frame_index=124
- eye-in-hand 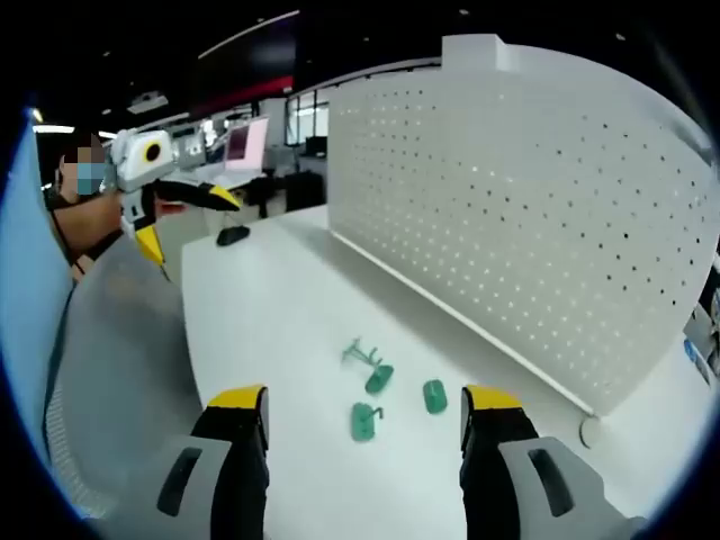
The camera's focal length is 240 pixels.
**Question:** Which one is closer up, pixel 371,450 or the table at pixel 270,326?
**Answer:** Pixel 371,450.

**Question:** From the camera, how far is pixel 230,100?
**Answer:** 58.7 cm.

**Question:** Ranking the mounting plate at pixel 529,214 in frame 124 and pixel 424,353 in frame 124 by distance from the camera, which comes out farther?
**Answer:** Pixel 424,353 in frame 124.

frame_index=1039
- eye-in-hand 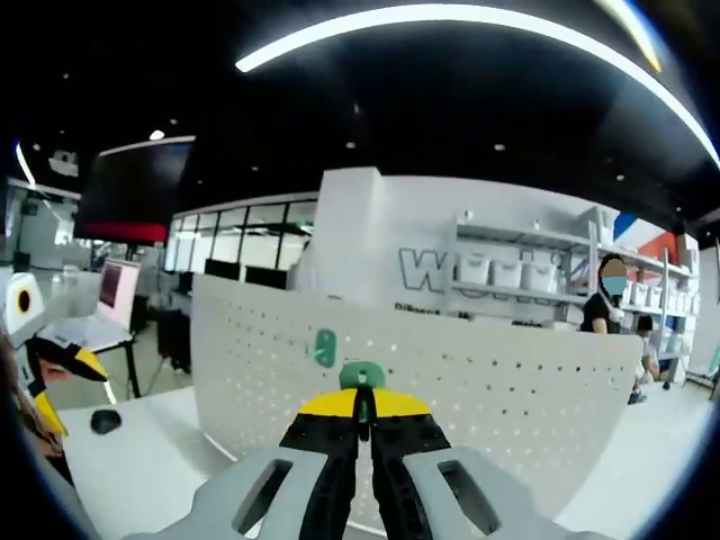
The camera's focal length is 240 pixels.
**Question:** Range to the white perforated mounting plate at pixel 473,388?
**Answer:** 20.0 cm.

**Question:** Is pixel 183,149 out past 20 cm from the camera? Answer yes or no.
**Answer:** Yes.

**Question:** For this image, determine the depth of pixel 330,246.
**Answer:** 277.5 cm.

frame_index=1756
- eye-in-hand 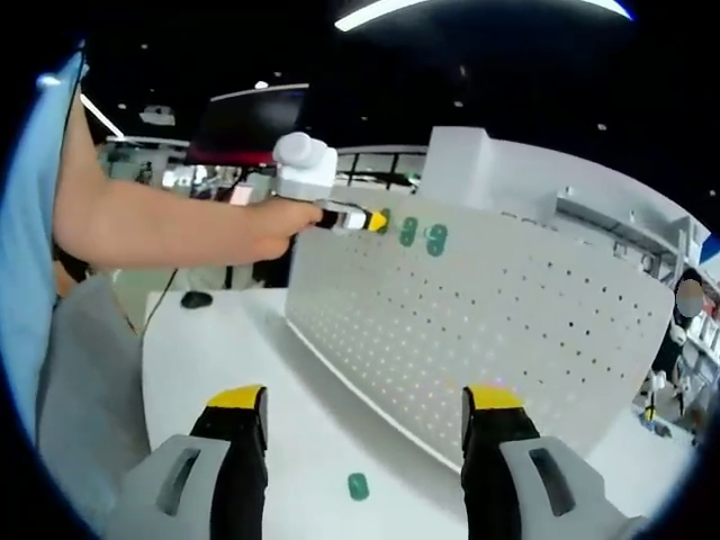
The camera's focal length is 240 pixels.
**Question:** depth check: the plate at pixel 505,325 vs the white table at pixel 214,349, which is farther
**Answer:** The white table.

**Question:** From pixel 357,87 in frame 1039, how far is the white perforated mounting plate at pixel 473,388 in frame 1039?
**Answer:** 219.4 cm.

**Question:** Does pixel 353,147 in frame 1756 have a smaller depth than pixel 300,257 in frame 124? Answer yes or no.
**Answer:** No.

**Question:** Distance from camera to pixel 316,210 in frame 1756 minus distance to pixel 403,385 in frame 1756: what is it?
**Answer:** -8.9 cm.

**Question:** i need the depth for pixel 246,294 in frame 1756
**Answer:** 71.5 cm.

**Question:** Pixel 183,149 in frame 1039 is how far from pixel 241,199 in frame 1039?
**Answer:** 437.5 cm.

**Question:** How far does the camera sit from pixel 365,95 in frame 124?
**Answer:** 34.5 cm.

